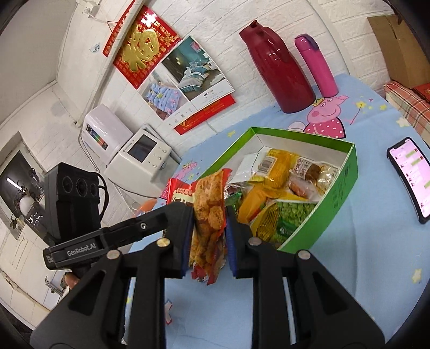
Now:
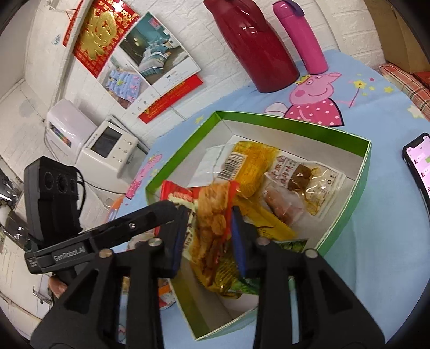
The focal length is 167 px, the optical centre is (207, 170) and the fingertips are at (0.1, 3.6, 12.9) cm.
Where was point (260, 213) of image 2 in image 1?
[286, 194]
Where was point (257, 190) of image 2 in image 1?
[284, 182]
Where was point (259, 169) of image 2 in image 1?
[285, 167]
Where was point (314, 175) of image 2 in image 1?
[322, 170]
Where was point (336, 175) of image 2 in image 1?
[337, 170]
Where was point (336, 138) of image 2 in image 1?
[337, 144]
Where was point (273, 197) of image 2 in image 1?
[295, 185]
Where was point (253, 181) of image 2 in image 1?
[281, 175]
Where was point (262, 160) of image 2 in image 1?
[287, 162]
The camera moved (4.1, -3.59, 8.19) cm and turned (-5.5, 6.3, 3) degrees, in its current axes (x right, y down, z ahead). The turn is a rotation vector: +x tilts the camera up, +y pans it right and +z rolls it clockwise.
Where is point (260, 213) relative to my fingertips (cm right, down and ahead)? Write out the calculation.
Same point in image 1: (286, 194)
Lens distortion: small
Without the rotation = (286, 194) rotated by (5.5, -6.3, -3) degrees = (265, 174)
Disparity in y = 174 − 213 = -39 px
Pixels from centre = 174 − 170 = 4 px
Depth = (focal length × move down − pixels from centre × move ahead) / disparity = (167 × (-3.59) − 4 × 8.19) / (-39) = (-599.53 − 32.76) / (-39) = -632.29 / (-39) = 16.2 cm
Right of the camera ≈ 5.4 cm
Down from the camera ≈ 4.5 cm
Offset = (right, down, depth) − fingertips = (5.4, 4.5, 16.2) − (0.1, 3.6, 12.9) = (5.3, 0.9, 3.3) cm
Between the fingers? no
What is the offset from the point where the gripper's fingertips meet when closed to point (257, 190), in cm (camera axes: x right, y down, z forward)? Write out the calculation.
Same point in image 1: (284, 182)
Lens distortion: small
Without the rotation = (284, 182) rotated by (5.5, -6.3, -3) degrees = (263, 162)
Disparity in y = 162 − 190 = -28 px
Pixels from centre = 162 − 170 = -8 px
Depth = (focal length × move down − pixels from centre × move ahead) / disparity = (167 × (-3.59) − (-8) × 8.19) / (-28) = (-599.53 − (-65.52)) / (-28) = -534.01 / (-28) = 19.1 cm
Right of the camera ≈ 5.9 cm
Down from the camera ≈ 2.4 cm
Offset = (right, down, depth) − fingertips = (5.9, 2.4, 19.1) − (0.1, 3.6, 12.9) = (5.8, -1.2, 6.2) cm
Between the fingers? no
